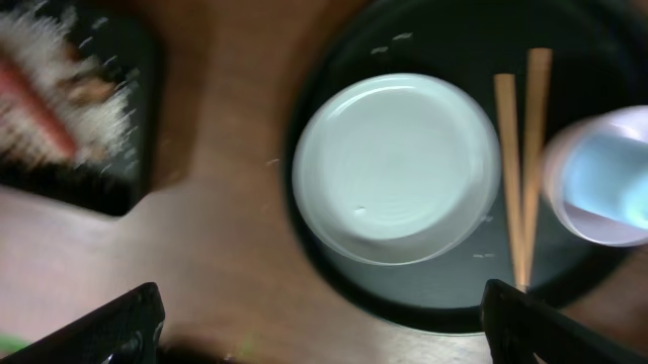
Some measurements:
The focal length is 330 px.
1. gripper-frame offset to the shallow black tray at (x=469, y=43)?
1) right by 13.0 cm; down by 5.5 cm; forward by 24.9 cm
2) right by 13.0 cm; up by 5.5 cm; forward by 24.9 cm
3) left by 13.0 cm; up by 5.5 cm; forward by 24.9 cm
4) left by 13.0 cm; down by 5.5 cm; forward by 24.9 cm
2
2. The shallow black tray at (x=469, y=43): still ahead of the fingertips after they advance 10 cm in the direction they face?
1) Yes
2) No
1
